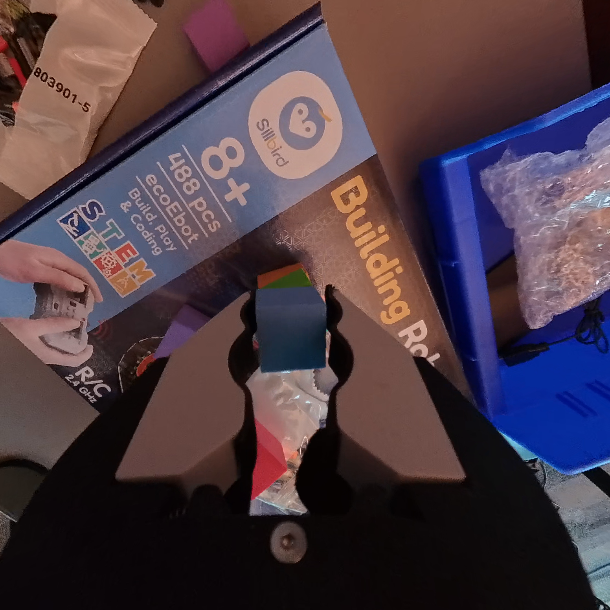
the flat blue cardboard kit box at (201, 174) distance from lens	161 mm
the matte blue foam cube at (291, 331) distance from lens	113 mm
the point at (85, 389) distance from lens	188 mm
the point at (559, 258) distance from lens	213 mm
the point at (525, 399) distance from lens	253 mm
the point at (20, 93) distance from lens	181 mm
